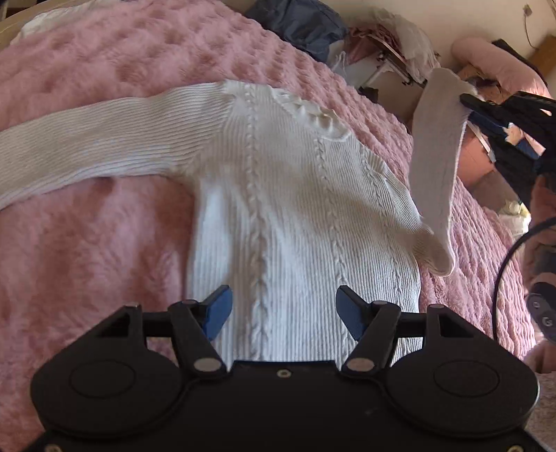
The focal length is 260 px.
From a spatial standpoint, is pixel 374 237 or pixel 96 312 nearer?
pixel 96 312

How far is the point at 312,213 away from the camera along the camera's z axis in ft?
0.910

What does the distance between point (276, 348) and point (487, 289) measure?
0.683 m

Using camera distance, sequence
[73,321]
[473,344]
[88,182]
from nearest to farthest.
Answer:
[473,344] < [73,321] < [88,182]

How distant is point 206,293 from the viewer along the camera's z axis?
17.4cm

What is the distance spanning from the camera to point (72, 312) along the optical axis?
0.379ft

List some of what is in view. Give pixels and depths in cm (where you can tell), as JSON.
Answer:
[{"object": "white cable-knit sweater", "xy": [295, 216]}, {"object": "pink fluffy blanket", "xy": [86, 250], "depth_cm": 13.7}]

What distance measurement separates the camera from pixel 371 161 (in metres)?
0.433

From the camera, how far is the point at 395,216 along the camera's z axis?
37.7 centimetres

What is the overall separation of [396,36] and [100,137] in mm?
1397

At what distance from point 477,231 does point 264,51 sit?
2.974ft

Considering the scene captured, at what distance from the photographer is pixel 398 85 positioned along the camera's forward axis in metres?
1.409

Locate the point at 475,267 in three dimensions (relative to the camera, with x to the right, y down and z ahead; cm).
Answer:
(51.6, 10.7, 53.2)

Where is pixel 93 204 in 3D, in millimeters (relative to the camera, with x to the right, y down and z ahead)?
(-133, -16, 154)

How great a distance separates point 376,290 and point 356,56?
1586 millimetres

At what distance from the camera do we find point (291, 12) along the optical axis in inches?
39.34

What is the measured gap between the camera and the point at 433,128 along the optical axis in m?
0.268

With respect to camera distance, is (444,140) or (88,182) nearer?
(88,182)
